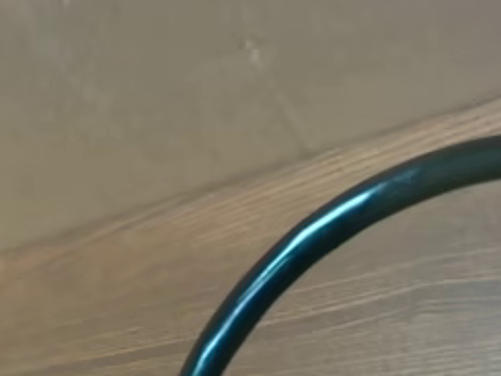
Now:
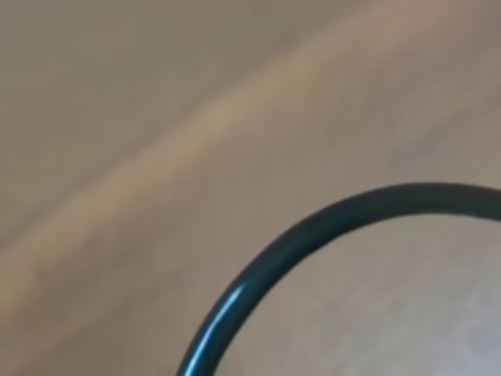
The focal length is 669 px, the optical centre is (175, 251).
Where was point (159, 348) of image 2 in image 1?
[437, 371]
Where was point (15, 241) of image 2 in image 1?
[265, 178]
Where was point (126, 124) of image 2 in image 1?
[454, 75]
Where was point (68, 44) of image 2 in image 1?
out of view
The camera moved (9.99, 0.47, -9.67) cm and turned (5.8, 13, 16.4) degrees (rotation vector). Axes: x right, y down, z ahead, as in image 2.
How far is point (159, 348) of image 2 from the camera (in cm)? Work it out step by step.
Match in image 1: (437, 371)
Lens distortion: small
Without the rotation = (437, 371) rotated by (-5.8, -13, -16.4) degrees = (309, 377)
Disparity in x = 309 - 159 = 150 px
Pixels from centre = 309 - 175 = 134 px
Depth = (focal length · move right - pixels from centre · move ahead) / disparity = (669 · 9.99 - 134 · (-9.67)) / 150 = (6683.31 - (-1295.78)) / 150 = 7979.09 / 150 = 53.2 cm
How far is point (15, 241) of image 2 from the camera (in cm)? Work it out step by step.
Match in image 1: (265, 178)
Lens distortion: small
Without the rotation = (265, 178) rotated by (-5.8, -13, -16.4) degrees = (100, 245)
Disparity in x = 100 - 15 = 85 px
Pixels from centre = 100 - 175 = -75 px
Depth = (focal length · move right - pixels from centre · move ahead) / disparity = (669 · 9.99 - (-75) · (-9.67)) / 85 = (6683.31 - 725.25) / 85 = 5958.06 / 85 = 70.1 cm
